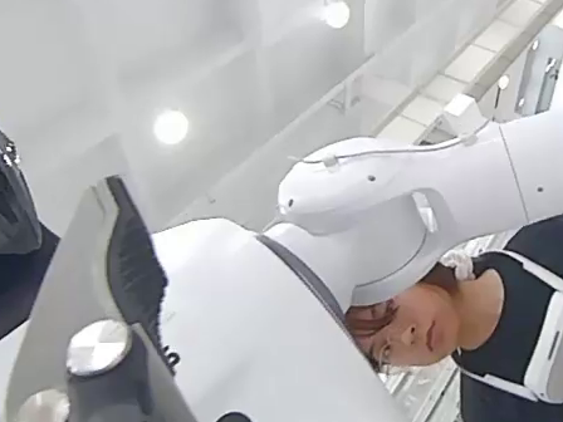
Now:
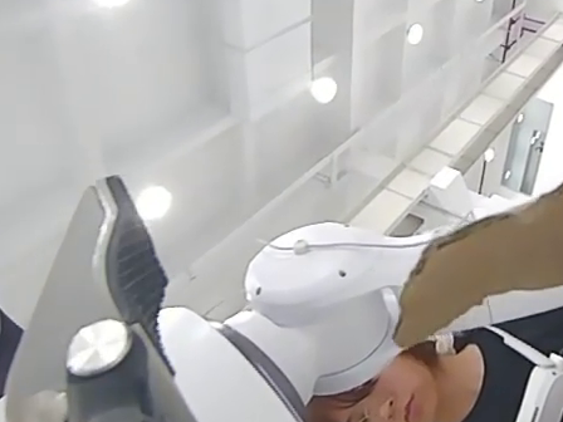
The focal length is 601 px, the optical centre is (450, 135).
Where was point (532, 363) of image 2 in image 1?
[551, 288]
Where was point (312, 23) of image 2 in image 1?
out of view
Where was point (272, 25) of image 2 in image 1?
out of view
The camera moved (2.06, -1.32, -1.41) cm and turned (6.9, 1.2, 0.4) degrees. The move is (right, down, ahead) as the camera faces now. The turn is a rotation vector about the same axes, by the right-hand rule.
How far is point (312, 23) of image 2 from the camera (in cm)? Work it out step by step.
Same point in image 1: out of view, so can't triangulate
Estimated depth ≈ 540.1 cm
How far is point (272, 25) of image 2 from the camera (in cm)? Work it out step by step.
Same point in image 1: out of view, so can't triangulate
Estimated depth ≈ 491.4 cm
